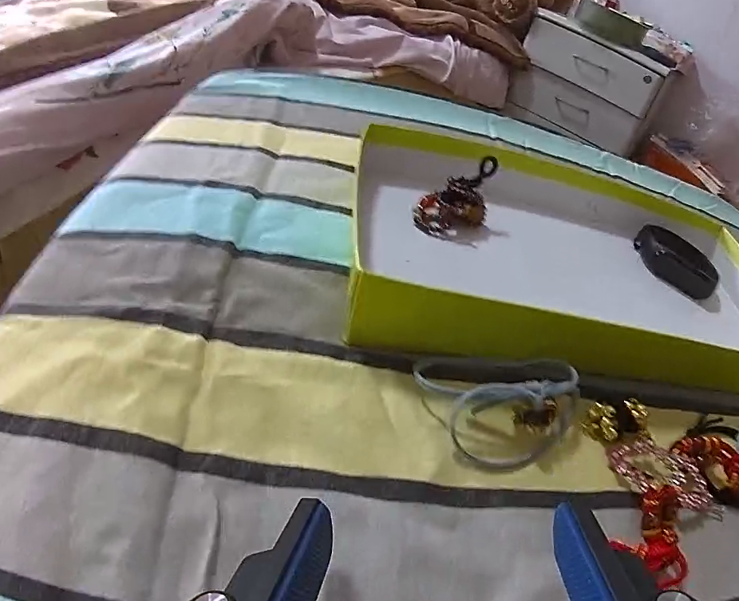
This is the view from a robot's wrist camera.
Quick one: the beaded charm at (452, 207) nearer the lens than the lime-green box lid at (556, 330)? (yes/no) No
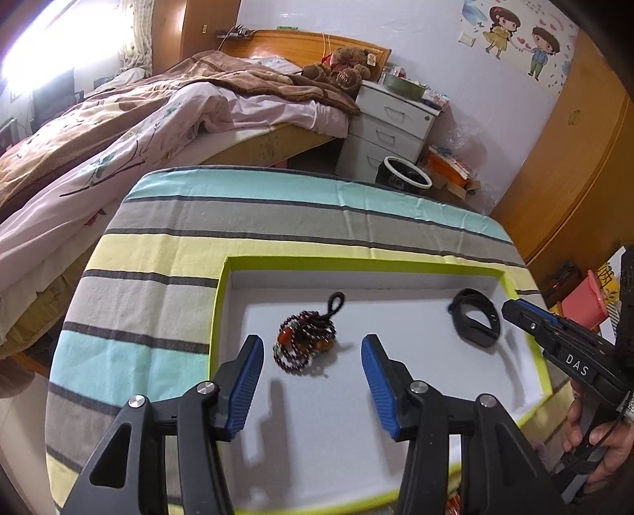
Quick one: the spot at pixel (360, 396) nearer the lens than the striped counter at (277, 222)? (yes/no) Yes
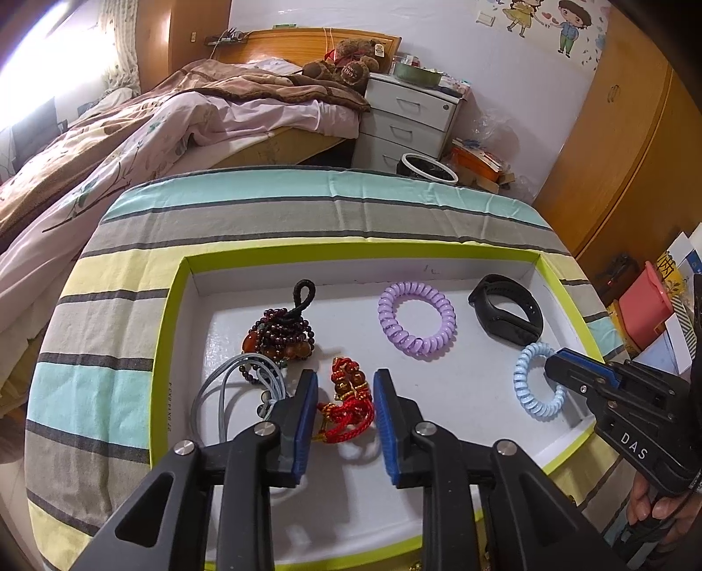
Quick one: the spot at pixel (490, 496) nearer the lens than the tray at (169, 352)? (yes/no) Yes
